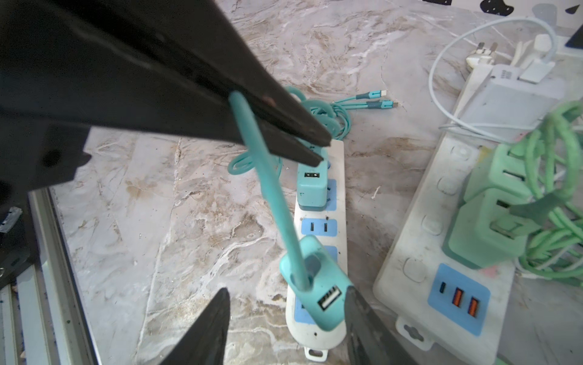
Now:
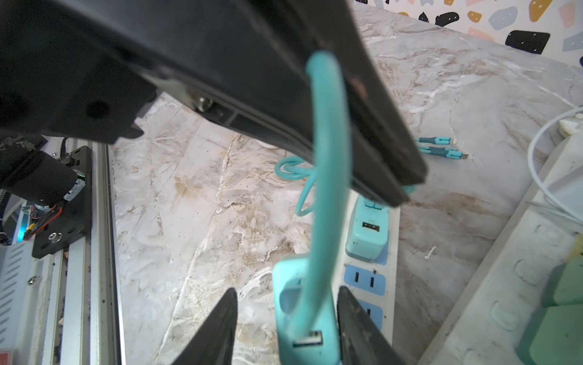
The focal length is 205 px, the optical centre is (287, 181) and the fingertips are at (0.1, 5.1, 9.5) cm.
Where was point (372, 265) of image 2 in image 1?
[324, 213]
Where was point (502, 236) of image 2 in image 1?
[429, 164]
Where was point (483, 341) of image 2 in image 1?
[417, 249]
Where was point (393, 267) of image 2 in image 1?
[342, 210]
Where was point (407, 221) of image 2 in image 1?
[354, 171]
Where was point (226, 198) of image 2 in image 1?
[183, 189]
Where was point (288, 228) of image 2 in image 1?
[249, 202]
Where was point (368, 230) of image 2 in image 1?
[310, 178]
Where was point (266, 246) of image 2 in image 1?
[230, 224]
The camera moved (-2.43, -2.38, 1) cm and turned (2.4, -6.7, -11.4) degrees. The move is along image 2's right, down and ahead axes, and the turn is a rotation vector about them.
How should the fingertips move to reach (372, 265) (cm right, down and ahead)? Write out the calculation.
Match in image 1: (324, 213)
Lens distortion: small, but non-square pixels can throw off triangulation
Depth by eye ≈ 18.4 cm
Right of the camera ≈ 7.7 cm
Down from the camera ≈ 7.1 cm
Offset = (right, down, depth) − fingertips = (7.7, 7.1, 18.4) − (0.1, 5.1, 9.5) = (7.6, 2.0, 8.9) cm
Is that point where the fingertips would close? no
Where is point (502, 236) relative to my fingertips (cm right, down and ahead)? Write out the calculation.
Match in image 1: (429, 164)
Lens distortion: small
Corrected for the turn = (429, 164) rotated by (-2.4, 6.7, 11.4) degrees = (467, 205)
Disparity in x = 467 − 502 = -35 px
Pixels from centre = 467 − 287 = 180 px
Depth = (focal length × move right − pixels from centre × move ahead) ÷ disparity = (205 × (-2.43) − 180 × 1) ÷ (-35) = (-498.15 − 180) ÷ (-35) = -678.15 ÷ (-35) = 19.4 cm
Right of the camera ≈ 20.5 cm
Down from the camera ≈ 4.9 cm
Offset = (right, down, depth) − fingertips = (20.5, 4.9, 19.4) − (0.1, 5.1, 9.5) = (20.4, -0.2, 9.9) cm
Is that point where the fingertips would close? no
